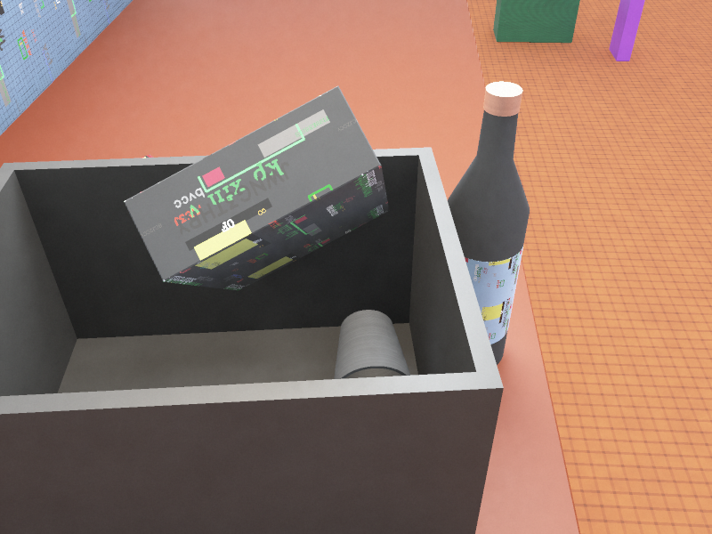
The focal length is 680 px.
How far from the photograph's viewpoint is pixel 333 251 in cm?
69.9

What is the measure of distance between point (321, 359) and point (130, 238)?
0.233 m

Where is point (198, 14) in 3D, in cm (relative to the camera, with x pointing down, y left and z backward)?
(-59.6, 37.3, -159.8)

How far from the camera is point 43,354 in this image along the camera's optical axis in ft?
2.177

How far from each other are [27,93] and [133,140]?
0.302 m

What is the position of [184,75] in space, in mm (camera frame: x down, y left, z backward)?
(-376, 335, -1324)

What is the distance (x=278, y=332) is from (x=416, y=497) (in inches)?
12.62

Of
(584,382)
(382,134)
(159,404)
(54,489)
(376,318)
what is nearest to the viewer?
(159,404)

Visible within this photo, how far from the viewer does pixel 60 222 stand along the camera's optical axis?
25.86 inches

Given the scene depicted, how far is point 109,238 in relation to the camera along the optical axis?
67.3 cm

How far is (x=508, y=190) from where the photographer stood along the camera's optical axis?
1.939 ft

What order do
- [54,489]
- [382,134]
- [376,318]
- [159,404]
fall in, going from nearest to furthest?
[159,404] → [54,489] → [376,318] → [382,134]

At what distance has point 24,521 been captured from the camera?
47.1 cm

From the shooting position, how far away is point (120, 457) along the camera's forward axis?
1.420ft

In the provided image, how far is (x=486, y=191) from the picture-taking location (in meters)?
0.590

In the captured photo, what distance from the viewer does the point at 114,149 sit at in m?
1.097

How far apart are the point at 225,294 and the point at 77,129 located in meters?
0.600

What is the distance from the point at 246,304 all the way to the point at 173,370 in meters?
0.103

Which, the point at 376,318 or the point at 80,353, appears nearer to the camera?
the point at 376,318

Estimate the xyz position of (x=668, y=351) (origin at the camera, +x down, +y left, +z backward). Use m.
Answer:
(0.227, -0.844, -1.824)

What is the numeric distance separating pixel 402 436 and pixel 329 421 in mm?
50

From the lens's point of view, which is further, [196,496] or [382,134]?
[382,134]

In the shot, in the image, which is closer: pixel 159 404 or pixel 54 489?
pixel 159 404
